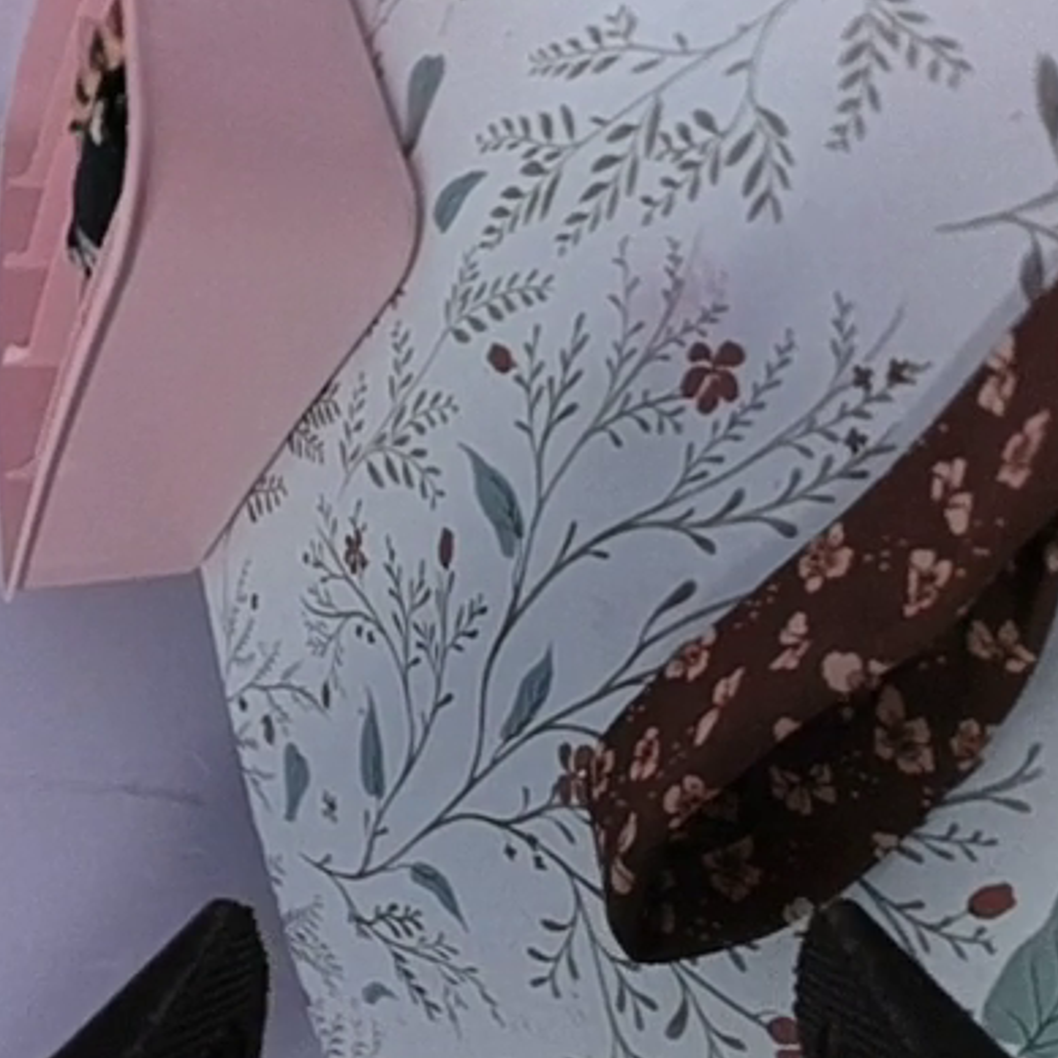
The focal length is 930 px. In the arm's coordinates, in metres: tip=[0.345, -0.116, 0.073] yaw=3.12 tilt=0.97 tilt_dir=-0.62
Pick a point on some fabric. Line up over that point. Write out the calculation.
Fabric: pixel (746, 719)
Spot straight below the gripper: (857, 814)
Offset right in the image ≈ -0.004 m
Offset up in the image ≈ 0.020 m
Image right, in the arm's axes = (cos(yaw), sin(yaw)) = (cos(3.12), sin(3.12)) = (-1.000, 0.022)
Image up, in the arm's axes = (-sin(yaw), cos(yaw)) = (-0.022, -1.000)
Move = offset right · image right + offset up · image up = -0.004 · (-1.000, 0.022) + 0.020 · (-0.022, -1.000) = (0.004, -0.020) m
Target = tip + move = (0.345, -0.116) + (0.004, -0.020) = (0.349, -0.136) m
Distance to move = √(0.004² + (-0.020)²) = 0.02040 m
Lined up already (within 0.02 m)? 0.02040 ≥ 0.02, so no
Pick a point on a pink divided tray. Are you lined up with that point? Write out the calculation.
Pink divided tray: pixel (148, 384)
Spot straight below the gripper: (857, 814)
Offset right in the image ≈ -0.173 m
Offset up in the image ≈ 0.084 m
Image right, in the arm's axes = (cos(yaw), sin(yaw)) = (cos(3.12), sin(3.12)) = (-1.000, 0.022)
Image up, in the arm's axes = (-sin(yaw), cos(yaw)) = (-0.022, -1.000)
Move = offset right · image right + offset up · image up = -0.173 · (-1.000, 0.022) + 0.084 · (-0.022, -1.000) = (0.171, -0.088) m
Target = tip + move = (0.345, -0.116) + (0.171, -0.088) = (0.516, -0.204) m
Distance to move = √(0.171² + (-0.088)²) = 0.192 m
Lined up (within 0.02 m)? 0.192 ≥ 0.02, so no
